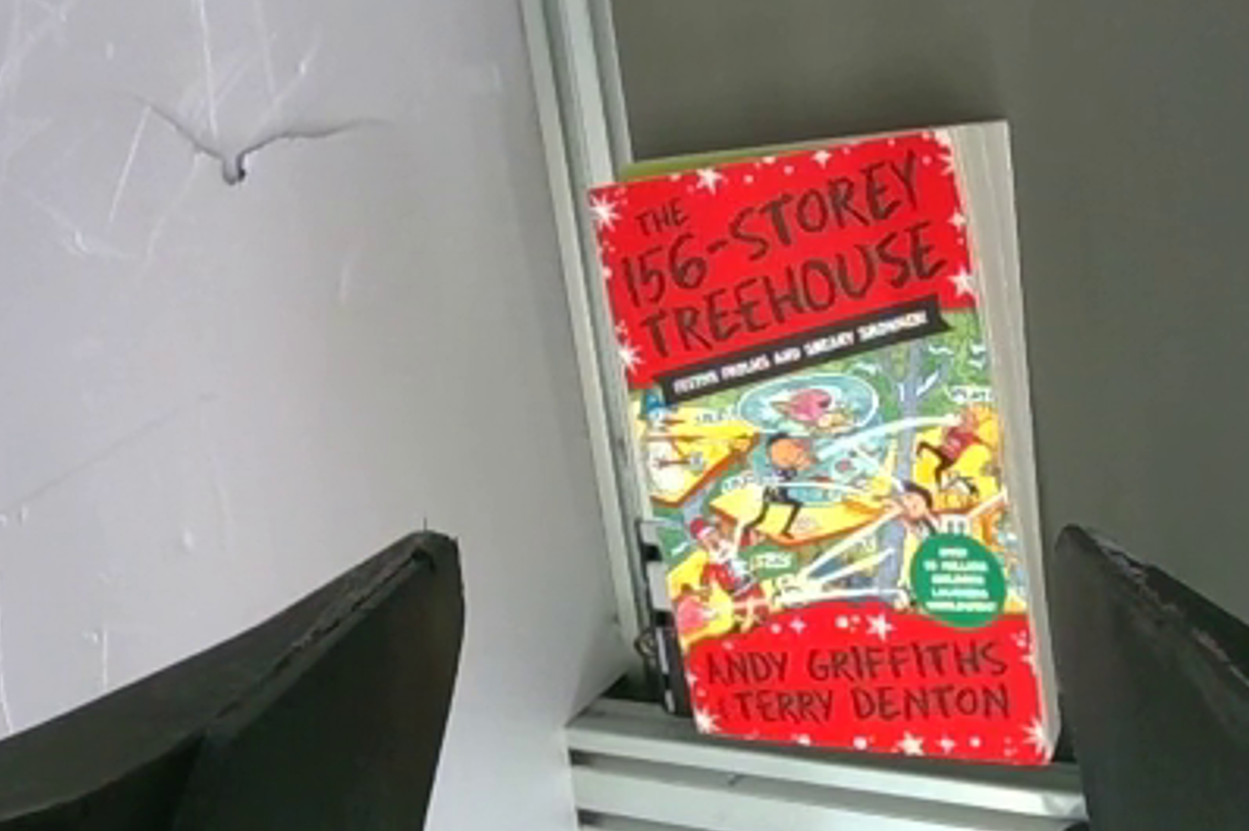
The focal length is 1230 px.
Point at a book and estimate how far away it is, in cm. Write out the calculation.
Position in the image: (814, 299)
Opposite edges: (795, 147), (847, 747)
Size in the image = sqrt((847 - 795)^2 + (747 - 147)^2) = 602 px
Real size: about 19.8 cm
Distance from the camera = focal length * real size / size in the image = 1230 * 19.8 / 602 = 40.5 cm
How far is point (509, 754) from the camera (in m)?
0.51
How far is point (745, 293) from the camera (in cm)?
38.9
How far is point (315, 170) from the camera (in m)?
0.41
